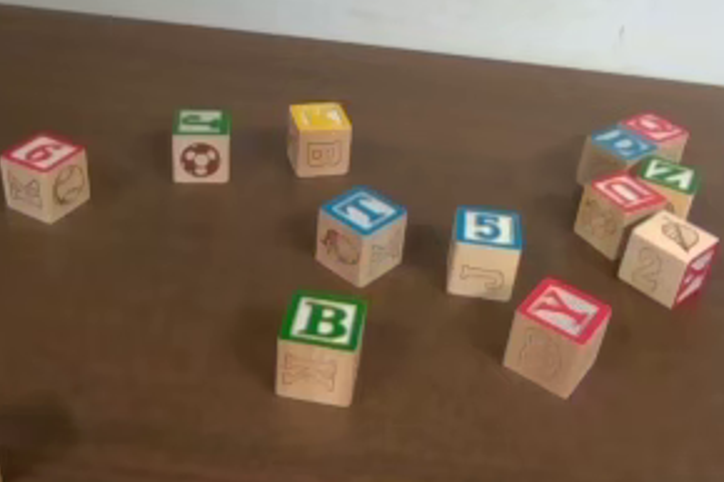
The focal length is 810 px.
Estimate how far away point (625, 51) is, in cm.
61.3
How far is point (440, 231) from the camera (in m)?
0.43
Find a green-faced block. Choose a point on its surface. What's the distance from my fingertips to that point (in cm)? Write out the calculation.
Where the fingertips would meet: at (344, 443), depth ≈ 9.5 cm
Green-faced block: at (328, 315), depth ≈ 32.0 cm
Ahead = object depth - fingertip depth = 32.0 - 9.5 = 22.5 cm
Right of the fingertips ≈ -0.9 cm
Down from the fingertips ≈ 2.9 cm
Total distance = √(ahead² + right² + down²) = √(22.5² + (-0.9)² + 2.9²) = 22.7 cm
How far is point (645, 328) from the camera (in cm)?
37.3
